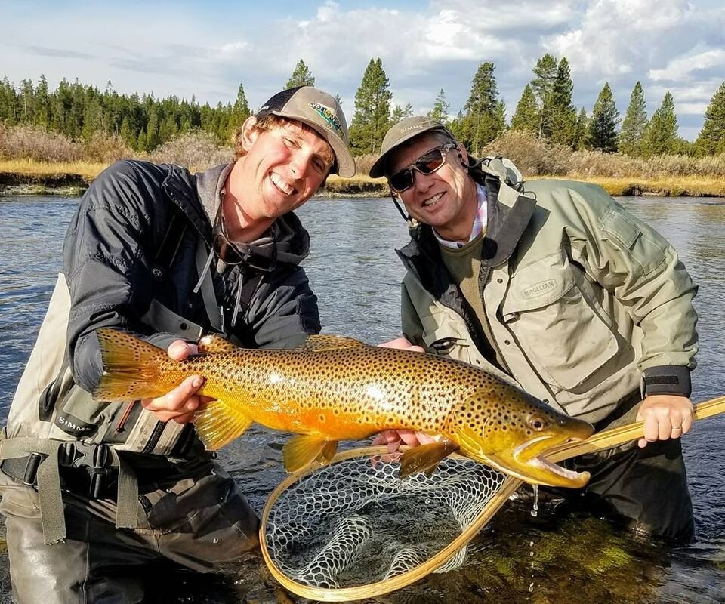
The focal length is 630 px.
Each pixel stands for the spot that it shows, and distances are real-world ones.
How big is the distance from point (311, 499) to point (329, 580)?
2.56 feet

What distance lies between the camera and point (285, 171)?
3.03 metres

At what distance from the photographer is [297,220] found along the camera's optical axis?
3.53m

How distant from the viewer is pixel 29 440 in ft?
9.25

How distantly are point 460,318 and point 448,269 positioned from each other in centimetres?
32

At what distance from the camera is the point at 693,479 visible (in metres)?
4.27

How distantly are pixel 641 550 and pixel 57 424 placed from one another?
3.13 metres

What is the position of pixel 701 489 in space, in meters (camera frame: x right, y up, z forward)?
(2.23, -1.23, 4.14)

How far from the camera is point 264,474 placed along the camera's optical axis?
14.2 feet

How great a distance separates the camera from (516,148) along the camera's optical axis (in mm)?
47625

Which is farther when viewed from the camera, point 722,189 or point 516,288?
point 722,189

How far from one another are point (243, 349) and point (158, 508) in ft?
3.32

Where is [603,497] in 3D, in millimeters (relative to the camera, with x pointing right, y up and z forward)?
(1439, -1172, 3771)

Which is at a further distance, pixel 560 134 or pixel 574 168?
pixel 560 134

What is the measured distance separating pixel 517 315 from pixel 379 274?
26.2 feet

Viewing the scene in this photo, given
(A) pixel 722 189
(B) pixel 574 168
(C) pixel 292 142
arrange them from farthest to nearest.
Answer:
(B) pixel 574 168, (A) pixel 722 189, (C) pixel 292 142

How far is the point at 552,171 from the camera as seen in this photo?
48.0 metres

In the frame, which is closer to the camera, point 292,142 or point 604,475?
point 292,142

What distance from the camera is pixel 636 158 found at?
5278cm

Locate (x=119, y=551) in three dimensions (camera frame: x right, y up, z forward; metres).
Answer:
(-1.14, -1.17, 2.95)

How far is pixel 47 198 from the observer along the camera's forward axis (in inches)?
941

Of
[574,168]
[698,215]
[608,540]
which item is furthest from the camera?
[574,168]

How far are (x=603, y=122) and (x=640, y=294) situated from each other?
68678mm
